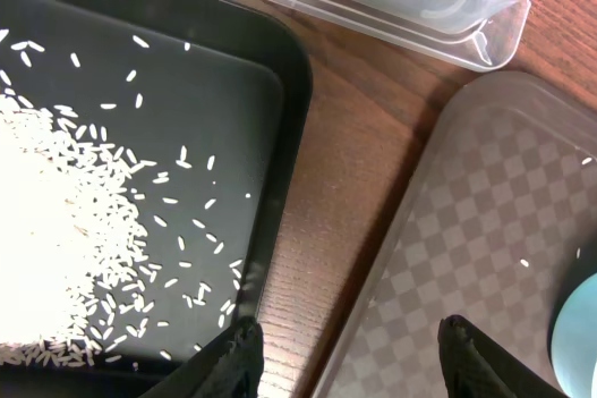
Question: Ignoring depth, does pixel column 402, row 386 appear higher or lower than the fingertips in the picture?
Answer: Lower.

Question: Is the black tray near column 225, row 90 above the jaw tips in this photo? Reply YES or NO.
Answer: YES.

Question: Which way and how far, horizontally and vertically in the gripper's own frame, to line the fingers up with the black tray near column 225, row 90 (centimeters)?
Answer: left by 5.9; up by 4.3

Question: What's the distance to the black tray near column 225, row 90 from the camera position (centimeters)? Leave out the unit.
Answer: 17.9

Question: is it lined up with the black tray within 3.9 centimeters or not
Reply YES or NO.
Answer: NO.

